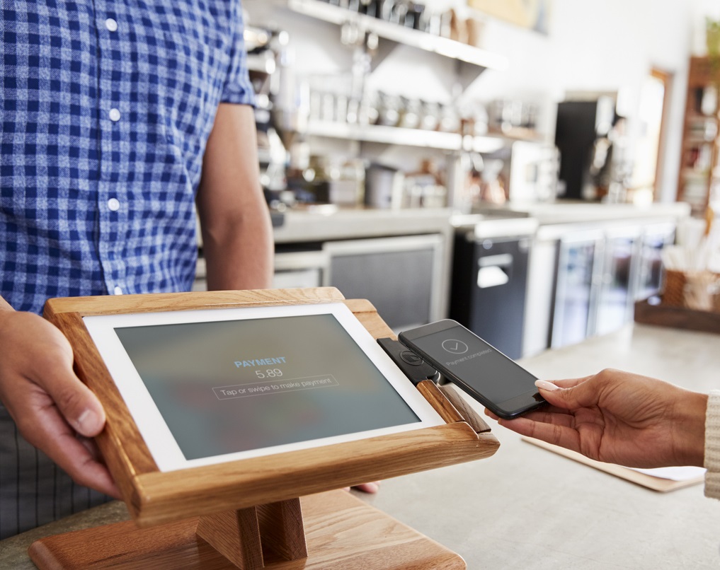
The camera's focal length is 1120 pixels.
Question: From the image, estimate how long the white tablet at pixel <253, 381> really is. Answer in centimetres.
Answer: 21.2 centimeters

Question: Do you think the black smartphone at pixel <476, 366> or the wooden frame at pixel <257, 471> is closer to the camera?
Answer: the wooden frame

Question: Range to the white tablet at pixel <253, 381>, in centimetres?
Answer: 73.9 centimeters

